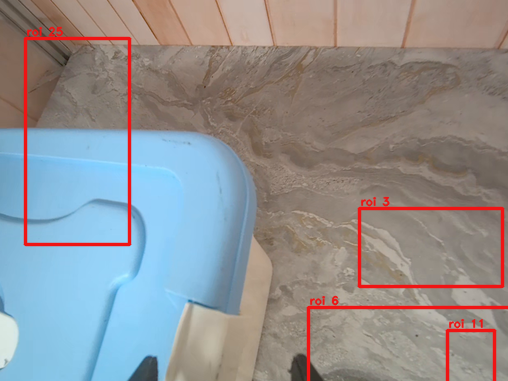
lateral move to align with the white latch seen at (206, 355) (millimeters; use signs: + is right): -6
